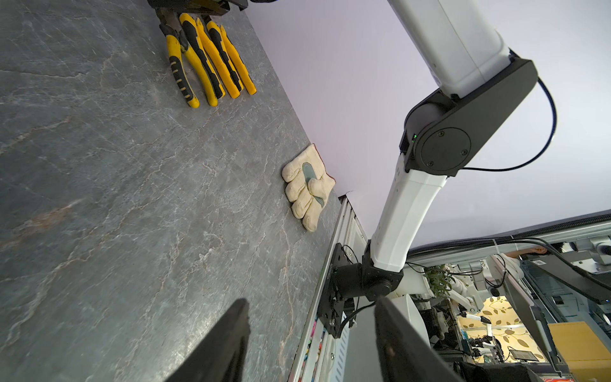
If you stretched a string from pixel <494, 229> straight to pixel <325, 169>, how long would it be? Answer in a sentence.
The distance is about 20.8 inches.
Judging from the image, how far is pixel <468, 205> from pixel <101, 57>? Tell me briefly.
Roughly 32.0 inches in a straight line.
Looking at this photo, what's the depth of pixel <229, 357>? Answer in a sentence.
The camera is 3.1 inches from pixel <229, 357>.
Estimate how far from the lens pixel <468, 205> is. Tell me briefly.
Looks like 24.6 inches.
I want to know how far pixel <254, 160> is from the camera. Tell me briefly.
15.0 inches from the camera.
Can you estimate how far pixel <281, 191> is from pixel <254, 160>? Tell me briefly.
Approximately 3.0 inches.
what depth is pixel <101, 57> at
Answer in a sentence.
That's 8.8 inches.
